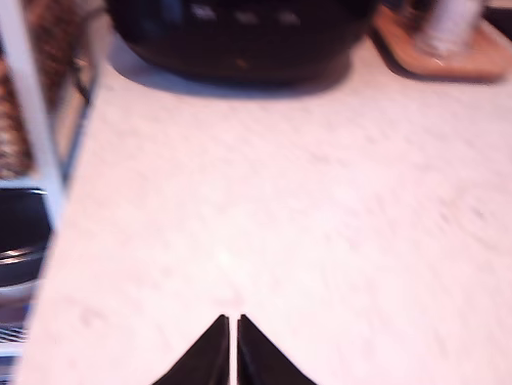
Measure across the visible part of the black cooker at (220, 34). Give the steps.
Physical size ≈ 19.8 cm
Edge pixels: (121, 34), (362, 34)
Size in pixels = 362 − 121 = 241 px
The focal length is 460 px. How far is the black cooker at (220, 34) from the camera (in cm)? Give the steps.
Depth = focal length × physical size / size in pixels = 460 × 19.8 / 241 = 37.8 cm
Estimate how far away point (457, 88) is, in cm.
44.1
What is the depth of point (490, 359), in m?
0.23
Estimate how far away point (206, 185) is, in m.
0.32
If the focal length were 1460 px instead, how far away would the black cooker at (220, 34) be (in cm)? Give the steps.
Depth = focal length × physical size / size in pixels = 1460 × 19.8 / 241 = 120.0 cm
